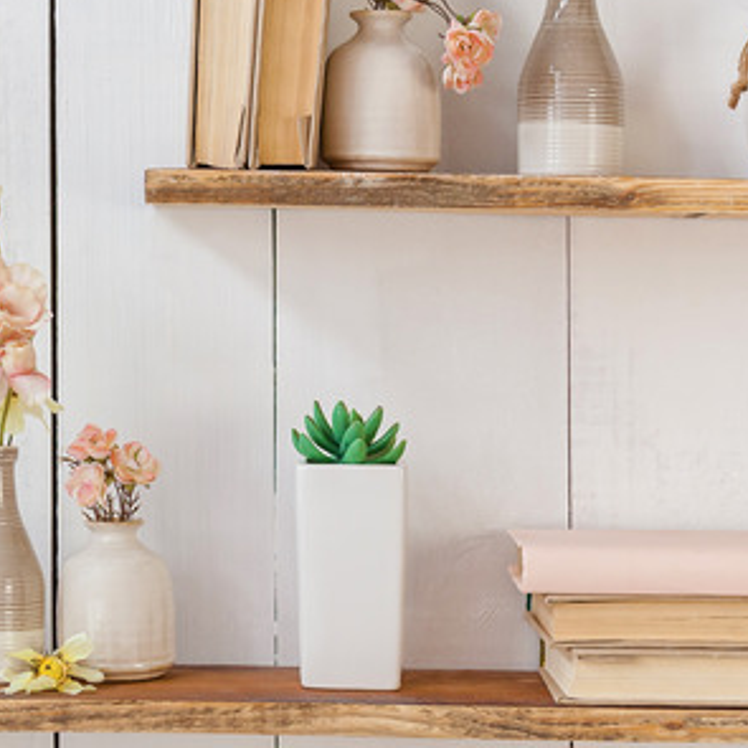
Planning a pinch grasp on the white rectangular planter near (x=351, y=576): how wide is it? 6 centimeters.
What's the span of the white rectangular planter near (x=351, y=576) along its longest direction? 13 centimeters.
